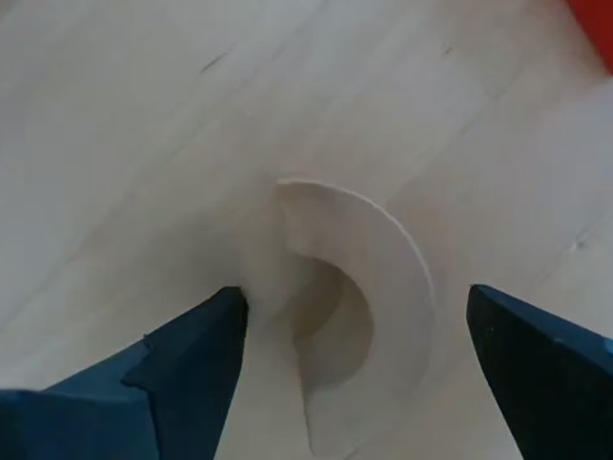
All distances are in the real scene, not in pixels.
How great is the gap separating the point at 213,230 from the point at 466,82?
0.075 metres

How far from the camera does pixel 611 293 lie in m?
0.121

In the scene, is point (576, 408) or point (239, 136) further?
point (239, 136)

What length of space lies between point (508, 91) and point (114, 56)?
0.099m

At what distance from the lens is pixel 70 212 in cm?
10.0

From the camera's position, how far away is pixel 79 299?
10.3 cm

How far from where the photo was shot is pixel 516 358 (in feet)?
0.254

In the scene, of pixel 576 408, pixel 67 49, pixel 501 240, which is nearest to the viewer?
pixel 576 408

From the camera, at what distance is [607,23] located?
102 mm

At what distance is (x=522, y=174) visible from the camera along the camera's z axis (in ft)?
0.368

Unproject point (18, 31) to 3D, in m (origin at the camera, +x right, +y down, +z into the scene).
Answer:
(-0.064, -0.044, 0.093)

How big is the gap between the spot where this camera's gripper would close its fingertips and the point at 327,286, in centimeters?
0.8

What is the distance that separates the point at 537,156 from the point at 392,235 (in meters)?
0.046

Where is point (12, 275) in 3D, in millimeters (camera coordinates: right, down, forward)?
(-71, 11, 100)

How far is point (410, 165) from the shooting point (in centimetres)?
10.8

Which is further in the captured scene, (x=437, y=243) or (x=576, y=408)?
(x=437, y=243)

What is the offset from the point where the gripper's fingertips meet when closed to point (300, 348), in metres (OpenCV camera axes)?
(-0.014, 0.012, 0.003)

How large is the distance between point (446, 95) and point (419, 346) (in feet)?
0.226

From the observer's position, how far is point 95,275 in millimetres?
103

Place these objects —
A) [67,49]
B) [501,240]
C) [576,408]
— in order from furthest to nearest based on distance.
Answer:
[501,240] > [67,49] > [576,408]

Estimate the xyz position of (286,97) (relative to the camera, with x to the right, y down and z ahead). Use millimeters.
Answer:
(-5, -32, 102)

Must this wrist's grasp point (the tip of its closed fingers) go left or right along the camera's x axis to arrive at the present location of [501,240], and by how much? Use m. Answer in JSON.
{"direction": "right", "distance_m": 0.043}

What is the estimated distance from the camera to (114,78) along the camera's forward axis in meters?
0.097

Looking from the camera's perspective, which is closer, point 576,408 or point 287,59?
point 576,408

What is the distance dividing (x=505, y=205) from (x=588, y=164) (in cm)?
2.7

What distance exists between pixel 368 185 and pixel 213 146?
4.0cm

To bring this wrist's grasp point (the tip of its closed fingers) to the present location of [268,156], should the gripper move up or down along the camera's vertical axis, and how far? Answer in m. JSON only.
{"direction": "up", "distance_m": 0.039}
